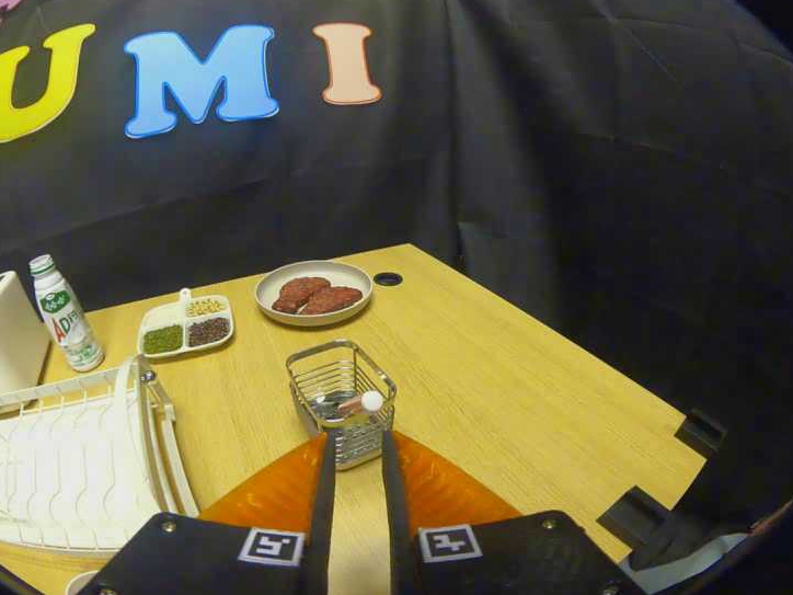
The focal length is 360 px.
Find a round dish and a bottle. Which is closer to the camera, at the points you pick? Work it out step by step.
Round dish: pixel (344, 275), depth ~ 64.3 cm
Bottle: pixel (67, 324), depth ~ 35.9 cm
Depths: 35.9 < 64.3
Closer to the camera: bottle
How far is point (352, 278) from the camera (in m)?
0.63
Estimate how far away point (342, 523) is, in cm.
24.1
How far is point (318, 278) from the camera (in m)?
0.63
